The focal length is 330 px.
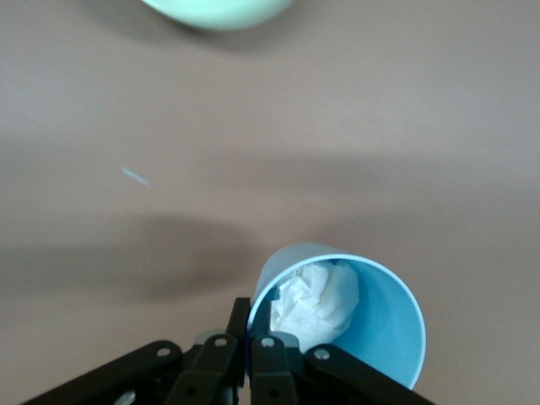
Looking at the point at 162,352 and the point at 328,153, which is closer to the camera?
the point at 162,352

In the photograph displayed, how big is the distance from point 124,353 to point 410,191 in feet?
0.959

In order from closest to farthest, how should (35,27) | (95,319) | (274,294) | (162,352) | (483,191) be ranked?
(162,352) → (274,294) → (35,27) → (95,319) → (483,191)

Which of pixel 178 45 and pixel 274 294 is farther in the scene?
pixel 178 45

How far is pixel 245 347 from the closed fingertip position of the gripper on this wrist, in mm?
33

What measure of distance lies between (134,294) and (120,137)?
0.127m

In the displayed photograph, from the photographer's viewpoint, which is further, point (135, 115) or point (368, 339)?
point (135, 115)

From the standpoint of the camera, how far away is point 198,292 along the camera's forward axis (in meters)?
0.280

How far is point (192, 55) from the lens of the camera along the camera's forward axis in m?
0.240

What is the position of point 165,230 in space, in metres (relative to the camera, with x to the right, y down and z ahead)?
(-0.086, 0.020, 0.262)

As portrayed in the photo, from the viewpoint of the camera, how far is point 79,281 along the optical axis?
25.5 centimetres

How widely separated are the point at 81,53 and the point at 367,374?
0.257m

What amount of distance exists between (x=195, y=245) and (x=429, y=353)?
279 millimetres

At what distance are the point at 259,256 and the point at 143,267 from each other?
9.6 cm

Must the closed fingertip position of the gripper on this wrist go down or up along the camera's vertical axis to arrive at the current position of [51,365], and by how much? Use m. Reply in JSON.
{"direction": "down", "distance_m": 0.068}

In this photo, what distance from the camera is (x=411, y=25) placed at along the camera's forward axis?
272 mm

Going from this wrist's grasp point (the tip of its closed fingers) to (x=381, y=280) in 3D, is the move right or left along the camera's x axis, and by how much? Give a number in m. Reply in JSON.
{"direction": "right", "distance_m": 0.067}

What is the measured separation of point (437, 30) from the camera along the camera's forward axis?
278 mm

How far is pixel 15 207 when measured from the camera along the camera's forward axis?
9.23 inches

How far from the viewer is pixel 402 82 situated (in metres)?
0.281

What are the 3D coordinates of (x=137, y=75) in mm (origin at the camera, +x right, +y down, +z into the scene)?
(-98, -94, 234)

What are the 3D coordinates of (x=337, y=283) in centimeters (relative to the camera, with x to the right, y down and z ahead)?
(3.7, 4.4, 18.6)

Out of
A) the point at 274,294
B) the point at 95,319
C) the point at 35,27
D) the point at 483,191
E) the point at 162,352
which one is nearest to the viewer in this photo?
the point at 162,352

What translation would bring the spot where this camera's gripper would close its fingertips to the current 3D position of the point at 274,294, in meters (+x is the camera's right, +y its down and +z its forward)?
(0.011, -0.016, 0.009)

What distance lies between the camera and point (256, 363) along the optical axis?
0.108 meters

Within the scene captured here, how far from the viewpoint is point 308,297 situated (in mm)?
180

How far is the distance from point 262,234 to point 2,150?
199 mm
